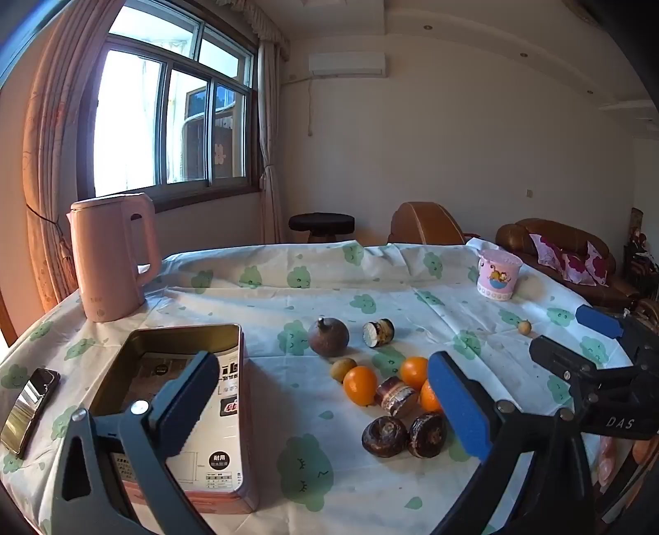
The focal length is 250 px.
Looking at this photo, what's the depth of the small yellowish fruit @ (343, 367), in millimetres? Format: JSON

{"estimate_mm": 251}

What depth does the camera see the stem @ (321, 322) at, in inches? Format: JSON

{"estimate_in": 10.7}

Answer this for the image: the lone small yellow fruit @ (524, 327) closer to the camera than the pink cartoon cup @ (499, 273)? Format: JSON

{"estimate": true}

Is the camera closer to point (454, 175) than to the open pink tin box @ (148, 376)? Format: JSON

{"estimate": false}

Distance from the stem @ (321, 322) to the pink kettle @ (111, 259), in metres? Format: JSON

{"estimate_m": 0.373}

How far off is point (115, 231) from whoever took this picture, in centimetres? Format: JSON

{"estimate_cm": 31.7}

